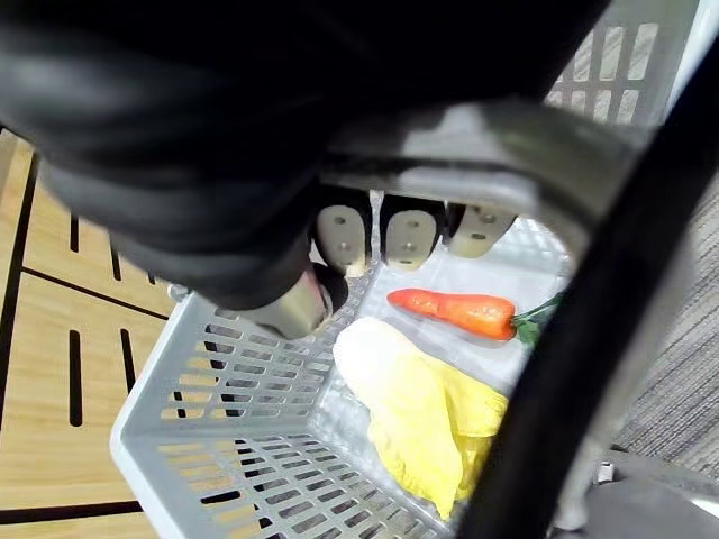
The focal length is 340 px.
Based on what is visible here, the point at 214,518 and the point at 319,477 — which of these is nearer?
the point at 214,518

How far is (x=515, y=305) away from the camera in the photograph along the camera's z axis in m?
0.305

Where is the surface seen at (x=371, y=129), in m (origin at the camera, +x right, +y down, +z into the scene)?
(0.004, -0.029, 0.064)

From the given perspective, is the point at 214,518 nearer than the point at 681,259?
No

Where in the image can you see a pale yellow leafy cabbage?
[418, 416]

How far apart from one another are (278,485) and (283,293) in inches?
10.30

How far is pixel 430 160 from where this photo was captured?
62 millimetres

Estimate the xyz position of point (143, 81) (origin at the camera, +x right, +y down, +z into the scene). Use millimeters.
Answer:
(-26, -25, 42)

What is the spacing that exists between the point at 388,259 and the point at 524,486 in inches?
2.75

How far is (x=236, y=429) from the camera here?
313 millimetres

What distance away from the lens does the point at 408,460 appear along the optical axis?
28.2 centimetres

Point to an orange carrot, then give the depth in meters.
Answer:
(454, 310), 0.318 meters

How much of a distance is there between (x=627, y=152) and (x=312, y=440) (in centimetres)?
36.4

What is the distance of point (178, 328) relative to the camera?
25.6 cm

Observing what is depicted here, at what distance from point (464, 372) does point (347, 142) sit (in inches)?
11.35

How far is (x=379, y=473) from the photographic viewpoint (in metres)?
0.322

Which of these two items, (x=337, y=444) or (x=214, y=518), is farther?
(x=337, y=444)

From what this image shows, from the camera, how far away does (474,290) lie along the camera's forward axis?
0.341m

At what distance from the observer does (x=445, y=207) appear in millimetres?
94
